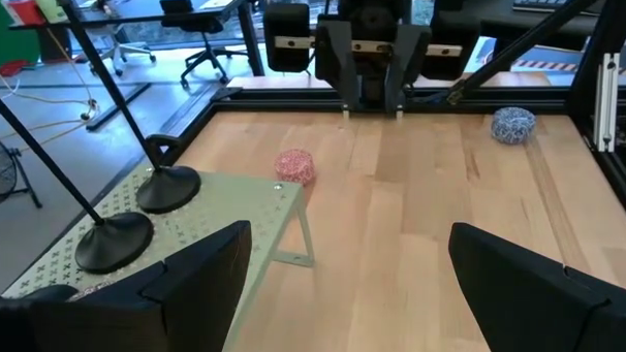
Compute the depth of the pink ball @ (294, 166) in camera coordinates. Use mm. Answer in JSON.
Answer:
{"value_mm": 534}
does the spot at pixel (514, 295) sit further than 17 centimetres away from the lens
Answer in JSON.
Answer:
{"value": false}
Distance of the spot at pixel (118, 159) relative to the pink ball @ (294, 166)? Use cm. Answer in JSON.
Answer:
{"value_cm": 216.7}
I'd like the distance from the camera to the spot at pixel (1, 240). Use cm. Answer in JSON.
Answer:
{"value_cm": 180.2}
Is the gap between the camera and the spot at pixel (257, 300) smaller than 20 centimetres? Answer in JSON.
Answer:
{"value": false}
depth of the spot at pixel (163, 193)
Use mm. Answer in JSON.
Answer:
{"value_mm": 349}
